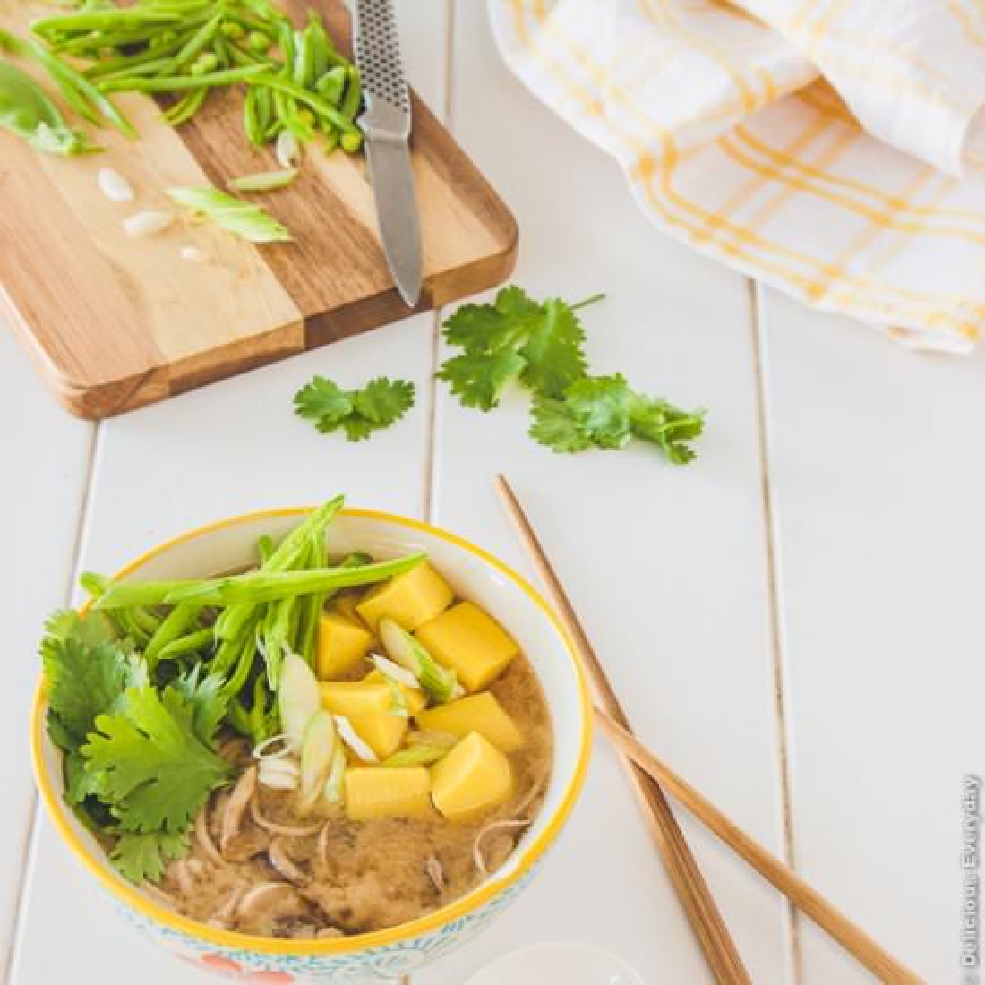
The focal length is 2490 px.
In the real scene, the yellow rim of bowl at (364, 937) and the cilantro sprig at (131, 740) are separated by 8.0 centimetres, point to point.
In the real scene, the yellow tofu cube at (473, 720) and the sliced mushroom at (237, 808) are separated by 7.0 centimetres, point to point.
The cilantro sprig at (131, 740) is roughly 4.5 centimetres across.
